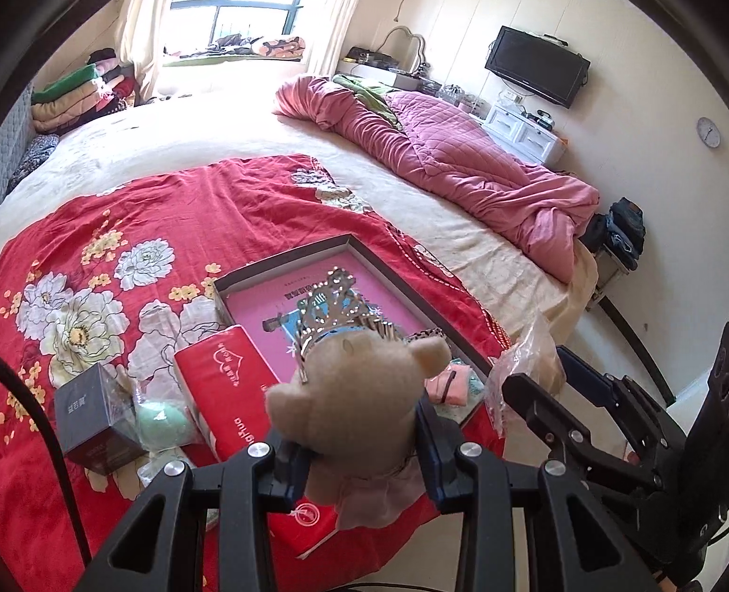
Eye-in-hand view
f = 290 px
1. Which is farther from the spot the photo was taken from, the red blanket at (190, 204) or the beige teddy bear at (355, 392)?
the red blanket
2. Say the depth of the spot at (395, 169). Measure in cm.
about 76.3 cm
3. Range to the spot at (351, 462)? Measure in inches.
about 3.2 in
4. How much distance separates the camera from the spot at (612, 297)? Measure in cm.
about 160.2 cm
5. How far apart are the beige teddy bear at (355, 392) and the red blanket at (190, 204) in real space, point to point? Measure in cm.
about 53.8 cm
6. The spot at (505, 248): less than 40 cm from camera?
no
